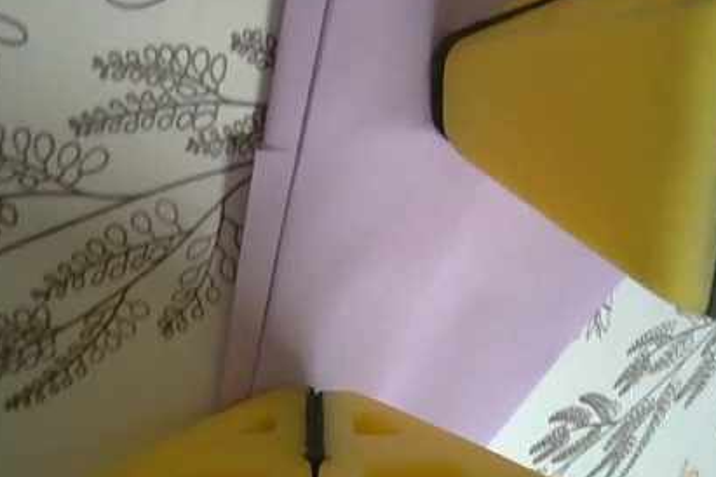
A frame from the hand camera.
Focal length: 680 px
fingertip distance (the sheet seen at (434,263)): 3.0 cm
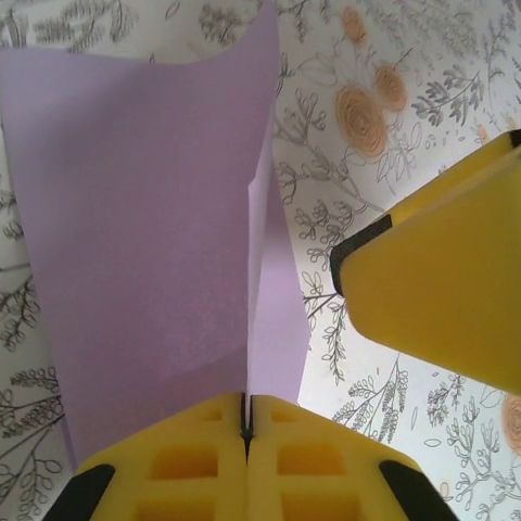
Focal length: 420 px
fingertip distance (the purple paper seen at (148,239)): 6.5 cm
